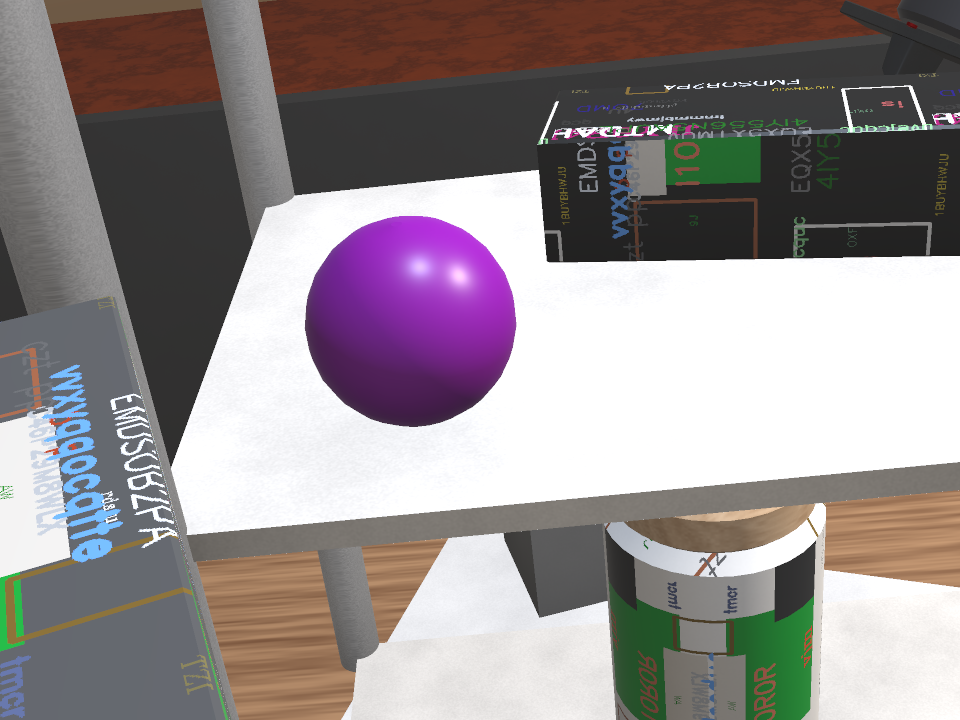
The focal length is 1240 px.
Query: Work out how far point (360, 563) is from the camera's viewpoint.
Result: 49.1 centimeters
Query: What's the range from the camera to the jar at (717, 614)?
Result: 36.8 centimeters
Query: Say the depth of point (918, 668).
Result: 47.1 centimeters
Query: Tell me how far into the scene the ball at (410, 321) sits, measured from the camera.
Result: 25.2 centimeters
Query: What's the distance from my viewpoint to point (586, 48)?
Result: 361.7 centimeters
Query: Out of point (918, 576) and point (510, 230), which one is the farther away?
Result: point (918, 576)
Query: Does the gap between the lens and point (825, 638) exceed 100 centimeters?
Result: no
